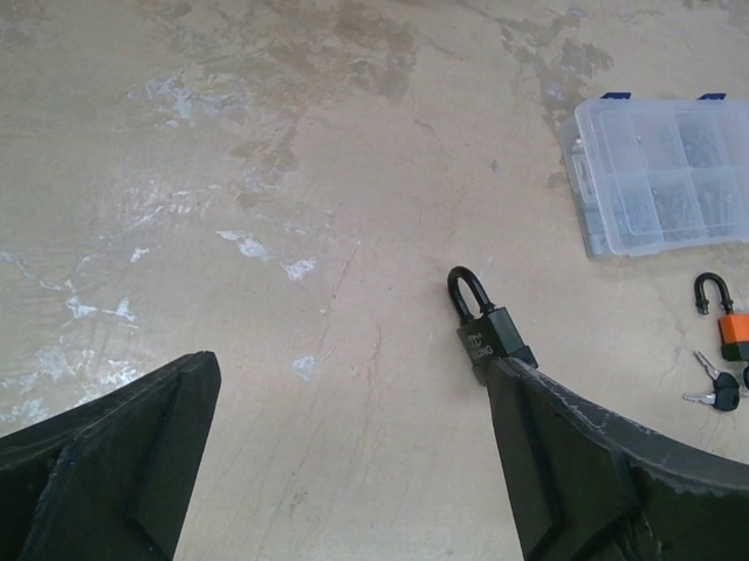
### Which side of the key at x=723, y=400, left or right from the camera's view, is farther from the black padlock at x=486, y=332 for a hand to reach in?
right

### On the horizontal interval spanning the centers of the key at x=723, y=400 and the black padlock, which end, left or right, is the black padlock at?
left

